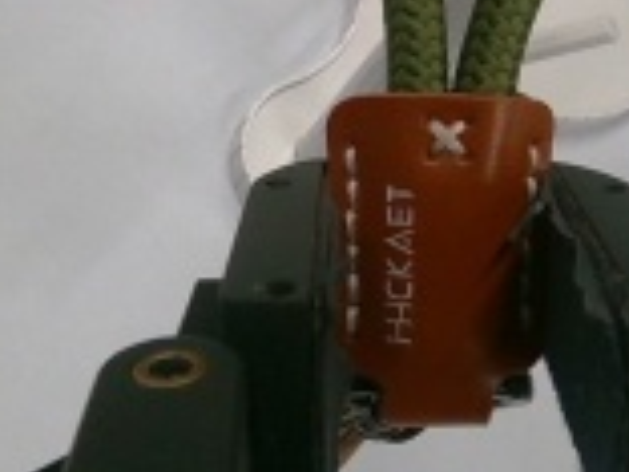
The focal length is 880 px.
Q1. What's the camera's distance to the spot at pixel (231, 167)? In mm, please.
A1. Close to 300 mm.

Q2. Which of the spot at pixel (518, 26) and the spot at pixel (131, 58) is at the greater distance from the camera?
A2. The farther one is the spot at pixel (131, 58).

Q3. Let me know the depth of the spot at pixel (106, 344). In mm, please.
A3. Somewhere near 275 mm.

